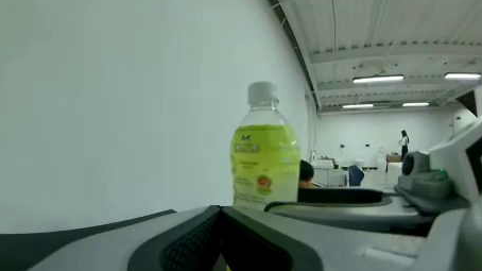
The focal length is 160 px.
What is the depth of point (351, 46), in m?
2.202
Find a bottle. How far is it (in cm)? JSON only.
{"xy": [264, 148], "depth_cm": 11.7}
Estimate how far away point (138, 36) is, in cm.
36.4
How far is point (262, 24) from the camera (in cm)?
118.6
